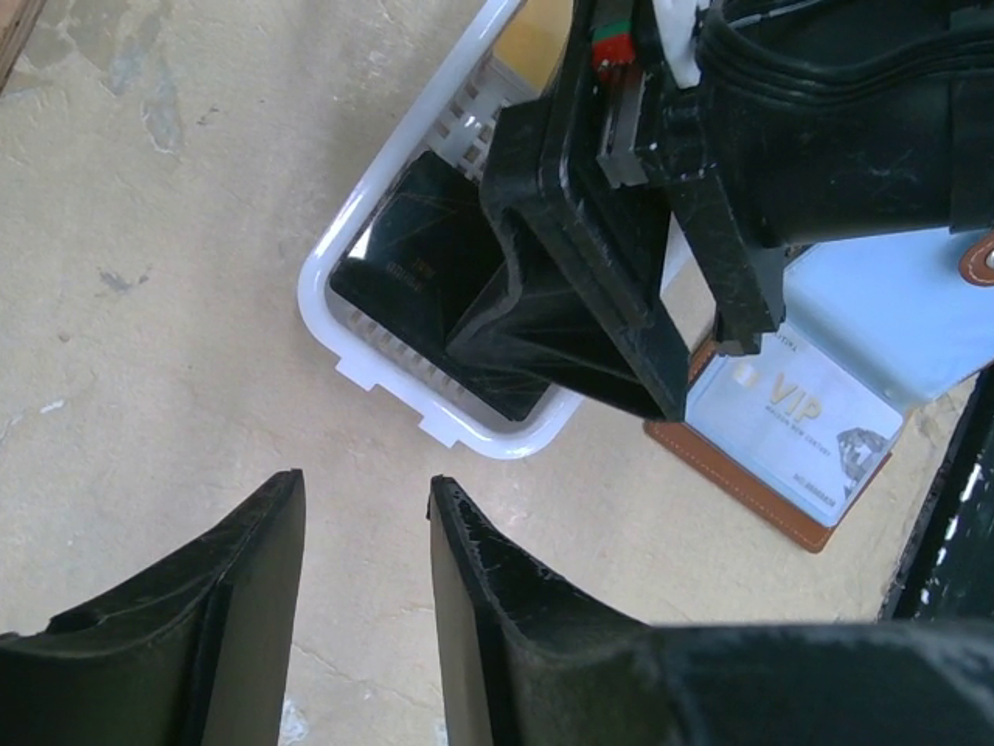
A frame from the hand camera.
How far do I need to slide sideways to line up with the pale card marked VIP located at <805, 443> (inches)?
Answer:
Roughly 7.2 inches right.
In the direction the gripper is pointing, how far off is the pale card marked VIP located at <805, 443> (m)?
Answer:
0.088 meters along the approach axis.
